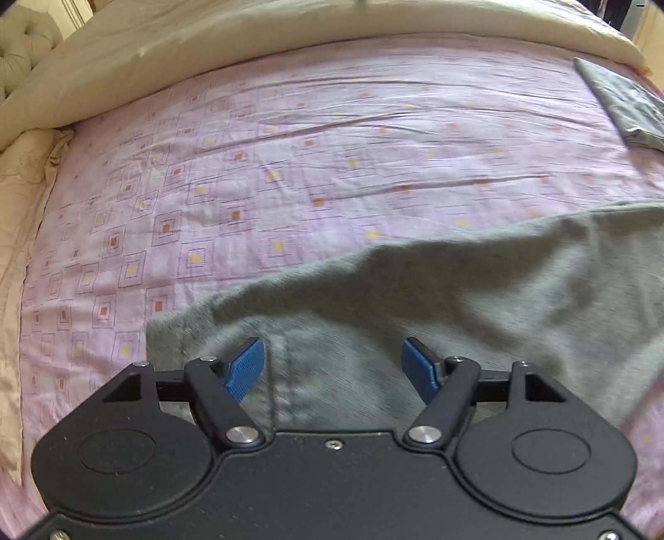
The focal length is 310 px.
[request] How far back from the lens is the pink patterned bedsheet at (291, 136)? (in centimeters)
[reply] Depth: 33.3 cm.
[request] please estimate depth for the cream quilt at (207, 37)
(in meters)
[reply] Approximately 0.392 m.
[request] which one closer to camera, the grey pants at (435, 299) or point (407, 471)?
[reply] It's point (407, 471).
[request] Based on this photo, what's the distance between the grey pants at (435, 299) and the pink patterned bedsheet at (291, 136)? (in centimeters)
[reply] Best guess: 24.7 cm.
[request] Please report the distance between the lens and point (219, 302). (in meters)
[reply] Point (219, 302) sits about 0.218 m away.
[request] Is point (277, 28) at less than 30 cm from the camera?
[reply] No
